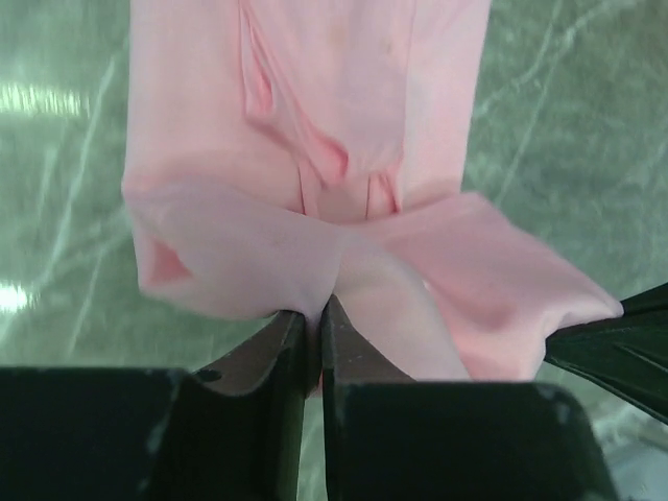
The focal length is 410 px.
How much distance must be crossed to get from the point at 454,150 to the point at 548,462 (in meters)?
0.303

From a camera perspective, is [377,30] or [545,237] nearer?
[377,30]

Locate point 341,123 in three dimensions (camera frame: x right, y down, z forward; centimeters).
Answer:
(0.6, -8.0, 25.3)

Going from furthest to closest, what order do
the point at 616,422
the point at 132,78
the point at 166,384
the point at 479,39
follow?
1. the point at 616,422
2. the point at 479,39
3. the point at 132,78
4. the point at 166,384

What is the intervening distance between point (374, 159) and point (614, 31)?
304 millimetres

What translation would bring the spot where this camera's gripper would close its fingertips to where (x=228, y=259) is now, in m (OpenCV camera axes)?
(-0.038, -0.015, 0.021)

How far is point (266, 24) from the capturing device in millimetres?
223

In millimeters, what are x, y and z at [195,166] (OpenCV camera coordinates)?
(-74, -47, 222)

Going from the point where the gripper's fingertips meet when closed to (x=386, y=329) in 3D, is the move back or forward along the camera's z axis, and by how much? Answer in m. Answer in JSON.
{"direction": "forward", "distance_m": 0.026}

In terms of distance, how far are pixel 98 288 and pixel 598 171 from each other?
1.503 feet

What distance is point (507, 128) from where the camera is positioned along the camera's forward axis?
1.112 feet

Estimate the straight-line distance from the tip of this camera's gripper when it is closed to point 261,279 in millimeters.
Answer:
24

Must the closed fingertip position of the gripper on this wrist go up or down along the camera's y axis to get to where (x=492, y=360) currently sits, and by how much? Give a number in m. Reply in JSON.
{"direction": "down", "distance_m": 0.037}

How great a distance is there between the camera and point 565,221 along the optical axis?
15.95 inches

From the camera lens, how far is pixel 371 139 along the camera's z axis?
263 millimetres

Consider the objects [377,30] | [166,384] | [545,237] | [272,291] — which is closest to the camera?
[166,384]

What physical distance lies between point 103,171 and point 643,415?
672 millimetres

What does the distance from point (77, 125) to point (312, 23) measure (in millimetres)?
139

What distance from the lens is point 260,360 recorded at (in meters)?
0.085

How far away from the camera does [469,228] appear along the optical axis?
27.9 cm

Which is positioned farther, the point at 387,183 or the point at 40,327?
the point at 387,183

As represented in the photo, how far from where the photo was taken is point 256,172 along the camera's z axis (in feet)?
0.788

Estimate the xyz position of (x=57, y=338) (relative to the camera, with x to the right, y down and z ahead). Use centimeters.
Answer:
(-14.3, 4.4, 21.0)

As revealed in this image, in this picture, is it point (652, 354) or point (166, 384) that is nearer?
point (166, 384)

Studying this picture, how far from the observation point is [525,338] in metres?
0.206

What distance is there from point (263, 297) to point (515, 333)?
0.131m

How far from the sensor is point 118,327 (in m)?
0.223
